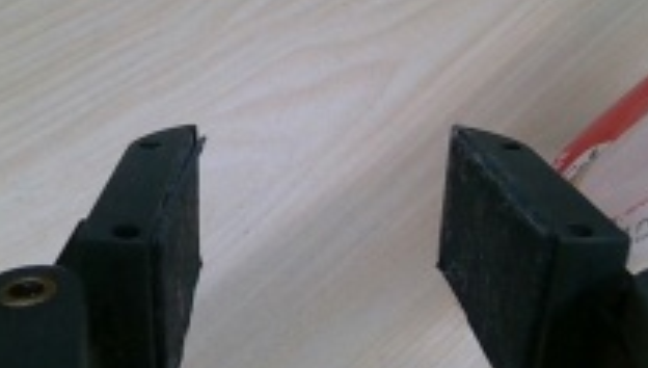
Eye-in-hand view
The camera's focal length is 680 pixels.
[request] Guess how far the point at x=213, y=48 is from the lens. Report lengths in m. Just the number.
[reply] 0.258
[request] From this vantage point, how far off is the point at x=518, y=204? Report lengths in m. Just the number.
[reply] 0.087
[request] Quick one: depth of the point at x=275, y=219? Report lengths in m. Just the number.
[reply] 0.226
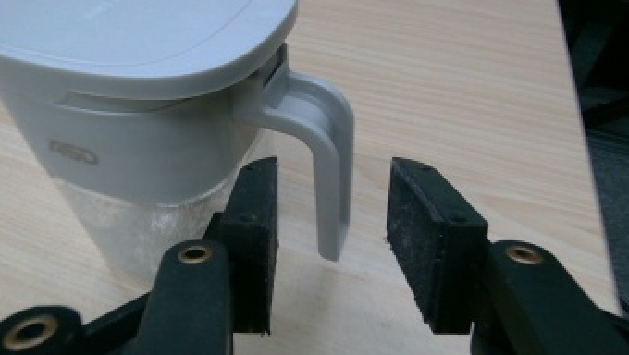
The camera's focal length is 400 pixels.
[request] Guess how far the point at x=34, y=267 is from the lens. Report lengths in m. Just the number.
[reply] 0.177
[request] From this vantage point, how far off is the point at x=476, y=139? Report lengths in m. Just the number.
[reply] 0.249
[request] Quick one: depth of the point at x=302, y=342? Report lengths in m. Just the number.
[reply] 0.162
